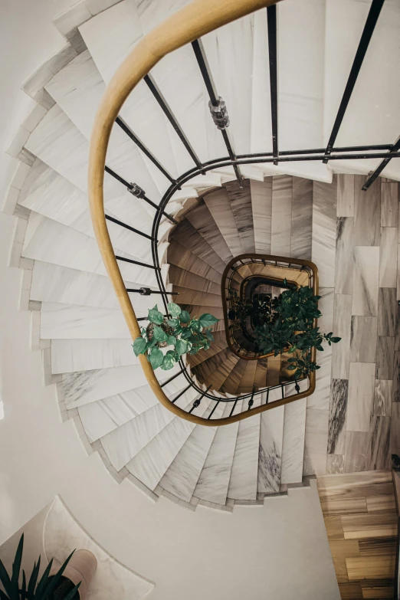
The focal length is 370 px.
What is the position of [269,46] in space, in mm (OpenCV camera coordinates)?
(267, -975, 1419)

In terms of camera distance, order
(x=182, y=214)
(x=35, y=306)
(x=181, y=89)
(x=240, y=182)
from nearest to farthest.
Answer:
(x=181, y=89)
(x=240, y=182)
(x=35, y=306)
(x=182, y=214)

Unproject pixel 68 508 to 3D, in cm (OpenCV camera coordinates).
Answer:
(-141, 223, 395)

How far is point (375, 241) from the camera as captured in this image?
3.59m

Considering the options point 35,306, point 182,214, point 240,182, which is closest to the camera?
point 240,182

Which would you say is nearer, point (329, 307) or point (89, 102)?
point (89, 102)

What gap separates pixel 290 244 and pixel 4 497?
3.79 metres

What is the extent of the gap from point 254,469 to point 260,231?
271 centimetres

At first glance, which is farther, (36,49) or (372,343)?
(372,343)

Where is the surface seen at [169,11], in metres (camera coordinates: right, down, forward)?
(-0.18, -1.76, 2.25)

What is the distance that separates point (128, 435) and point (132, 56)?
3613mm

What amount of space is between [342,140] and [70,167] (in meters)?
2.02

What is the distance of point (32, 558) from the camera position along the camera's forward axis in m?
3.93

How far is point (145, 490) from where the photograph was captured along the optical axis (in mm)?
4180

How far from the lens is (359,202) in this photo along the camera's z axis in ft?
11.7

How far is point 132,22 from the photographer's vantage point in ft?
7.67

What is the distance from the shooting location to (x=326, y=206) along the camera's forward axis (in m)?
3.65

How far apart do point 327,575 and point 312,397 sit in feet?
7.03

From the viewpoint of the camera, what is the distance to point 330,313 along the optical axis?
380cm

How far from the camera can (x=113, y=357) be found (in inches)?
143

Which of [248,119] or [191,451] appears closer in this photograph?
[248,119]

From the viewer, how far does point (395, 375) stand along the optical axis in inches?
148

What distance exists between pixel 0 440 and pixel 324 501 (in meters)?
3.43
